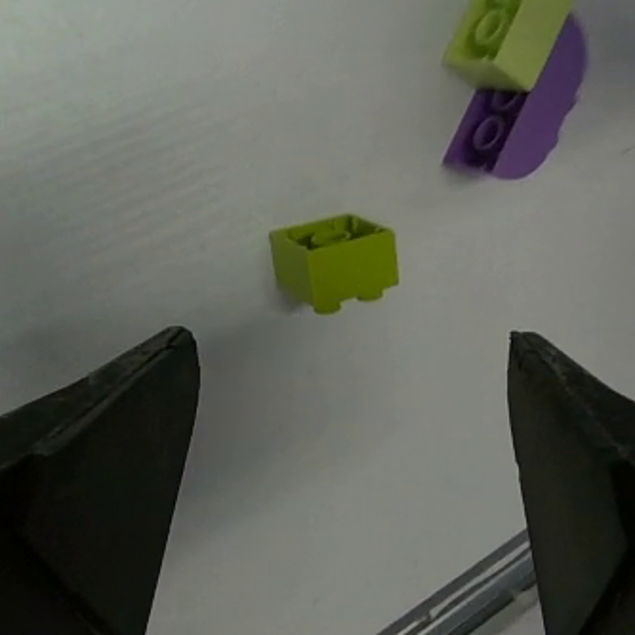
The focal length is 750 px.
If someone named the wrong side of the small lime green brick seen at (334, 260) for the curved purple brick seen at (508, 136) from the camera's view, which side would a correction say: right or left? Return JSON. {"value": "right"}
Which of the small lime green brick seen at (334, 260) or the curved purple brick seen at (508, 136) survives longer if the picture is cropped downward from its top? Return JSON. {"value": "the small lime green brick"}
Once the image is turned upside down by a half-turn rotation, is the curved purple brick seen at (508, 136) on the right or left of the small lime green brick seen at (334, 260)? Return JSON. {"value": "left"}
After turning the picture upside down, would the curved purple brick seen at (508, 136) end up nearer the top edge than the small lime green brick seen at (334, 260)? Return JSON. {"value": "no"}
